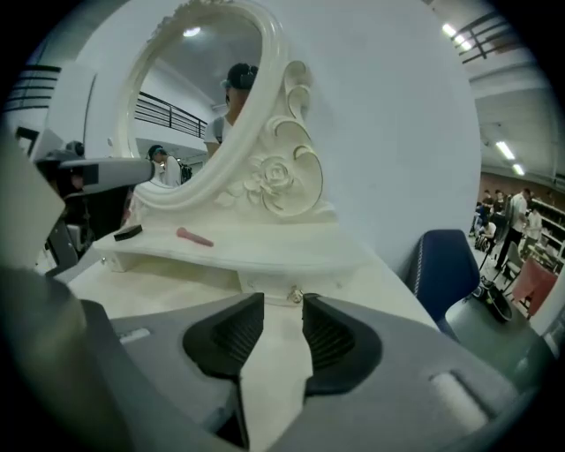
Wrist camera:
<question>How far away from the viewer does the shallow drawer near column 264, row 285 sit?</question>
<answer>189 millimeters</answer>
<question>checking depth order, the point at column 400, row 269 or the point at column 361, row 226 nearer the camera?</question>
<answer>the point at column 361, row 226</answer>
<question>Straight-line distance, the shallow drawer near column 264, row 285 to the point at column 361, row 226?</question>
<answer>251 millimeters</answer>
